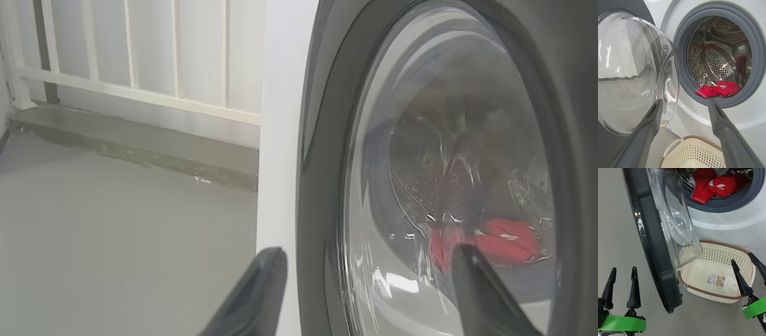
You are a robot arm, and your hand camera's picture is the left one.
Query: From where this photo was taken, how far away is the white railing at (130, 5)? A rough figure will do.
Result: about 1.5 meters
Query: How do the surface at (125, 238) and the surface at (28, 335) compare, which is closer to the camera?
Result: the surface at (28, 335)
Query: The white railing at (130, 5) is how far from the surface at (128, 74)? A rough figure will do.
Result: about 0.2 meters
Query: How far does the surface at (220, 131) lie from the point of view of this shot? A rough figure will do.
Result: about 1.6 meters
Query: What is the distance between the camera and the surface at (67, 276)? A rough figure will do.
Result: about 1.0 meters
